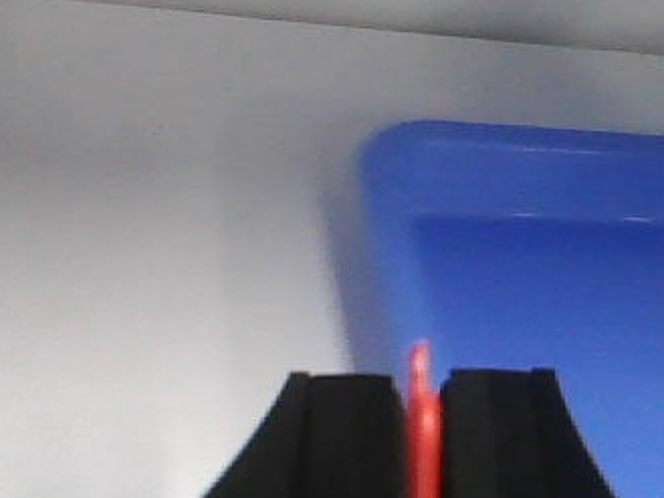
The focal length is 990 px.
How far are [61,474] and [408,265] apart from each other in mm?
117

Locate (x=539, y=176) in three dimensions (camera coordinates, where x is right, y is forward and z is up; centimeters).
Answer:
(8.2, 39.0, 2.9)

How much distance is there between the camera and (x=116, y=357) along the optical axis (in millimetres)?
313

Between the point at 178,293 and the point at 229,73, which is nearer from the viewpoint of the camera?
the point at 178,293

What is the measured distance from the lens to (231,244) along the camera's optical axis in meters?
0.358

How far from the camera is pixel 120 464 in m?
0.286

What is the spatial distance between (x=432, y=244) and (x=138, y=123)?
0.129 metres

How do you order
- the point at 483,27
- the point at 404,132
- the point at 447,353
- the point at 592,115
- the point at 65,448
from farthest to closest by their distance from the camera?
the point at 483,27 → the point at 592,115 → the point at 404,132 → the point at 447,353 → the point at 65,448

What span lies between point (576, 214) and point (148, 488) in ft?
0.671

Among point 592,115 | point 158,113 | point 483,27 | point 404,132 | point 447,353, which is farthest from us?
point 483,27

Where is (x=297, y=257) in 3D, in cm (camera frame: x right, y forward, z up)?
(-1.2, 35.9, -0.3)

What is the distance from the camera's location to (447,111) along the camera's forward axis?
45.3cm

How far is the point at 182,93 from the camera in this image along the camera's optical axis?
42.6 cm

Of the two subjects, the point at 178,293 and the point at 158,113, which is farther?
the point at 158,113

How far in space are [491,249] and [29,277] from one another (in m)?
0.163

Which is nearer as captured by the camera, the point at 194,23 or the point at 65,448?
the point at 65,448

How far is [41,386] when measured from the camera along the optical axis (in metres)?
0.302

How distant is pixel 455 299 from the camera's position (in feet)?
1.147

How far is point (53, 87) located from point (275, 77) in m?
0.094

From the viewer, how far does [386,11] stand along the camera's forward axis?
504 millimetres

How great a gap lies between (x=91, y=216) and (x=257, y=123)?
0.294 feet

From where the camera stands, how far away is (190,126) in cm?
41.0

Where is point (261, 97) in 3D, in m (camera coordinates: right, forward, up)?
(-0.031, 0.435, 0.066)
